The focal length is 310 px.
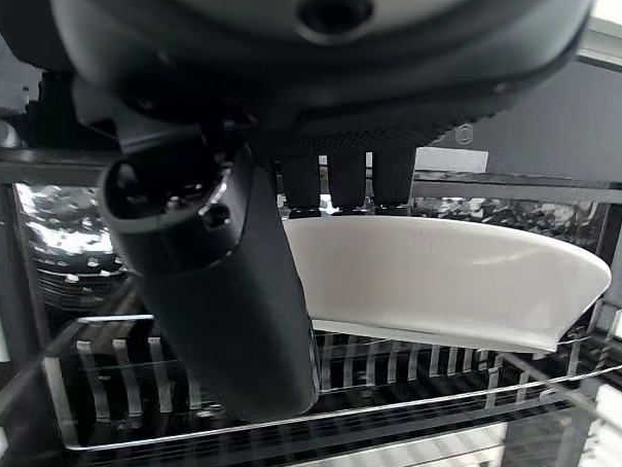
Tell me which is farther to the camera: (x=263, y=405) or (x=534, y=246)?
(x=534, y=246)

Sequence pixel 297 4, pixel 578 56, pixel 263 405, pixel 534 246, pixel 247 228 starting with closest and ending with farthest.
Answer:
pixel 297 4, pixel 247 228, pixel 263 405, pixel 534 246, pixel 578 56

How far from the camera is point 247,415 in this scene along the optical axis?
0.299ft

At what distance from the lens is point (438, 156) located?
9.55 inches

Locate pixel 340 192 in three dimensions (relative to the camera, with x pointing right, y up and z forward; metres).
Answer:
(0.012, 0.017, 0.132)

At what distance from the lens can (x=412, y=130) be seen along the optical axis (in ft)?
0.212

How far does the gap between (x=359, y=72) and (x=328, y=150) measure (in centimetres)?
3.2

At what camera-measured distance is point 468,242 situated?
116 millimetres

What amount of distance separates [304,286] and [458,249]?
6.0 centimetres

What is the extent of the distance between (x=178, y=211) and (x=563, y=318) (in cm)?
15.7

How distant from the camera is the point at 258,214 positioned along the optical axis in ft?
0.206

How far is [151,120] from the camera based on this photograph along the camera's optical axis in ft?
0.177

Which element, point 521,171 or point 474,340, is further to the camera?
point 521,171

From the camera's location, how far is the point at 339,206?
0.447 ft

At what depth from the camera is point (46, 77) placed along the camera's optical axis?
0.173 m

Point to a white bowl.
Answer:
[447, 280]

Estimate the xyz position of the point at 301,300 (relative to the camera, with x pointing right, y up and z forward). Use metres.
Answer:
(-0.003, -0.019, 0.086)

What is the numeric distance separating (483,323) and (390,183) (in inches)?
2.65
